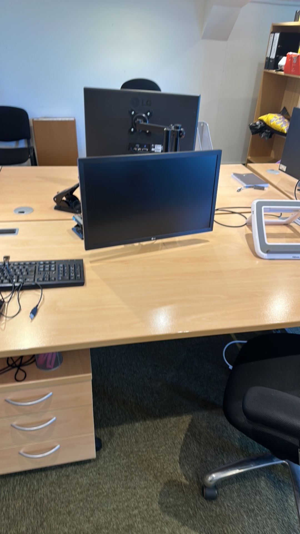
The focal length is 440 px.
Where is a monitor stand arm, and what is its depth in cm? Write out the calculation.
Pixel: (167, 133)
Endpoints: (136, 121), (180, 141)
Span in pixels = √((180 − 136)² + (141 − 121)²) = 48 px
Actual span ≈ 19.3 cm
Distance from the camera = focal length × actual span ÷ span in pixels = 440 × 19.3 ÷ 48 = 176.9 cm
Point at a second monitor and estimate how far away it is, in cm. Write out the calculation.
Pixel: (126, 115)
Endpoints: (86, 124), (197, 115)
Span in pixels = √((197 − 86)² + (124 − 115)²) = 111 px
Actual span ≈ 47.0 cm
Distance from the camera = focal length × actual span ÷ span in pixels = 440 × 47.0 ÷ 111 = 186.3 cm
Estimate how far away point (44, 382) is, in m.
1.424
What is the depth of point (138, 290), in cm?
150.9
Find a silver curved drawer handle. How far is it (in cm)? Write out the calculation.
Pixel: (30, 401)
Endpoints: (6, 401), (52, 394)
Span in pixels = √((52 − 6)² + (401 − 394)²) = 47 px
Actual span ≈ 15.1 cm
Distance from the camera = focal length × actual span ÷ span in pixels = 440 × 15.1 ÷ 47 = 141.4 cm
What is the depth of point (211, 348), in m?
2.223
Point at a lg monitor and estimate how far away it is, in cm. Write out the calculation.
Pixel: (147, 196)
Endpoints: (82, 207), (217, 184)
Span in pixels = √((217 − 82)² + (207 − 184)²) = 137 px
Actual span ≈ 49.8 cm
Distance from the camera = focal length × actual span ÷ span in pixels = 440 × 49.8 ÷ 137 = 159.9 cm
